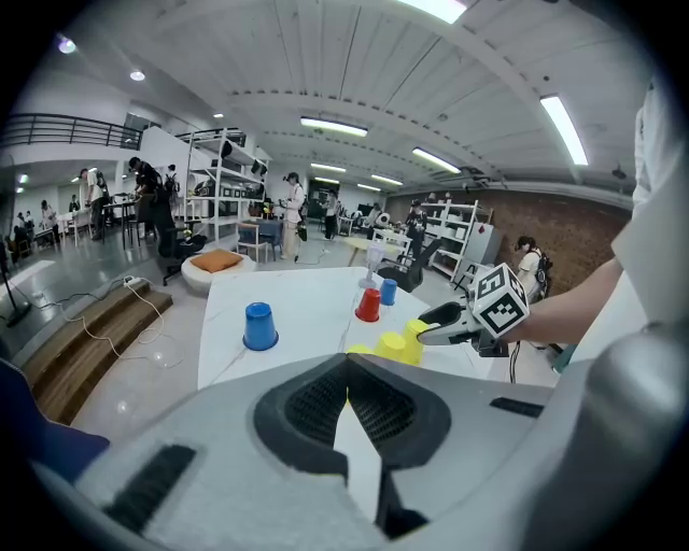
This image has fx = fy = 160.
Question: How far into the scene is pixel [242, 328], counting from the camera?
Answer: Roughly 12.5 inches.

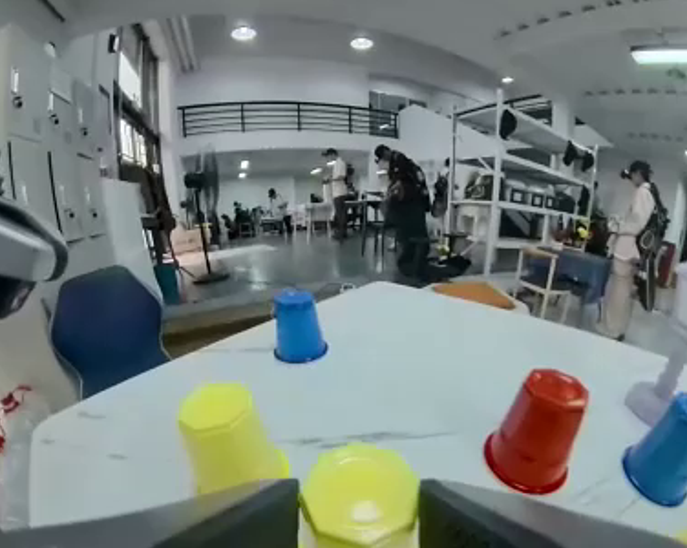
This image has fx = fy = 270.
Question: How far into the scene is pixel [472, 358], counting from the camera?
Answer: Roughly 12.7 inches.

